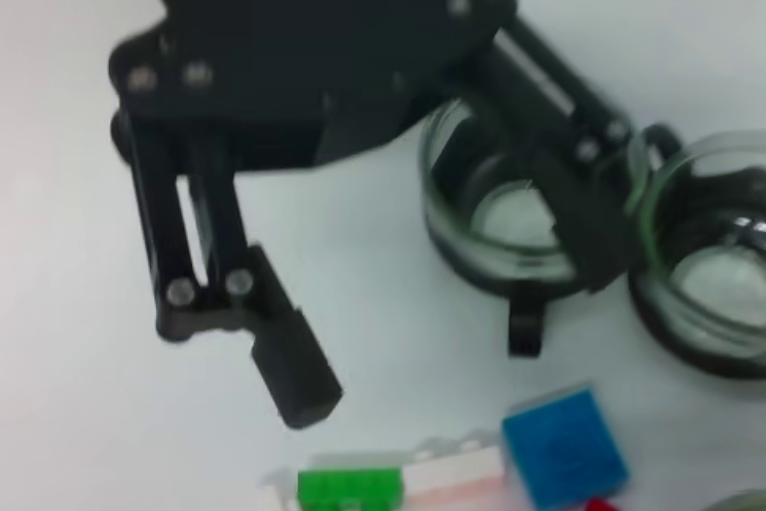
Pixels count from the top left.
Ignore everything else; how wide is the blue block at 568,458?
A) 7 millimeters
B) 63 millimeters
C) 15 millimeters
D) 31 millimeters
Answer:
D
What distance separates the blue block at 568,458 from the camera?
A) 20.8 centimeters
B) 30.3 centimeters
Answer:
B
